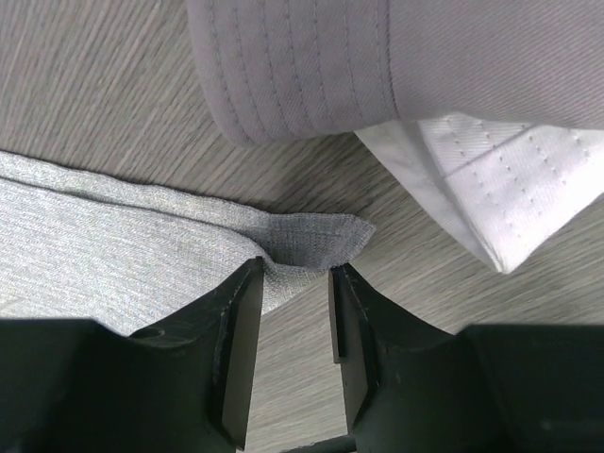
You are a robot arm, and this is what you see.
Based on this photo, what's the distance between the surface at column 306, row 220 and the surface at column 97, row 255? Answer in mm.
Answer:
119 millimeters.
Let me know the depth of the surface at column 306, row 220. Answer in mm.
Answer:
149 millimeters.
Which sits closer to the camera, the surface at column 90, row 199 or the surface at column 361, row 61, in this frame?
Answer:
The surface at column 361, row 61.
